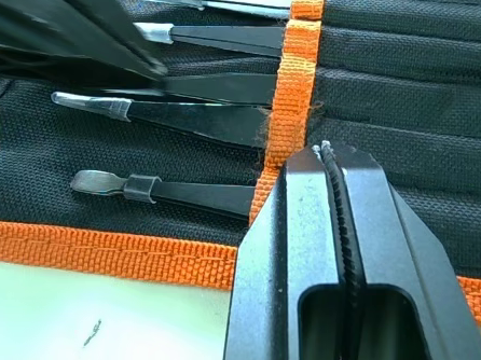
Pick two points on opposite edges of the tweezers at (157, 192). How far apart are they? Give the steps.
Actual span ≈ 4.8 cm
Opposite edges: (70, 183), (250, 203)
Span in pixels = sqrt((250 - 70)^2 + (203 - 183)^2) = 181 px
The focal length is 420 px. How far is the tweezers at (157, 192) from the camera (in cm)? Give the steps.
Depth = focal length * actual span / span in pixels = 420 * 4.8 / 181 = 11.1 cm
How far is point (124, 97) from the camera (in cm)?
11.7
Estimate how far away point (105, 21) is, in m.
0.107
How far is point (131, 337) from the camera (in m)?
0.093
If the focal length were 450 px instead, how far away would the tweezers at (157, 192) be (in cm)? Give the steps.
Depth = focal length * actual span / span in pixels = 450 * 4.8 / 181 = 11.9 cm
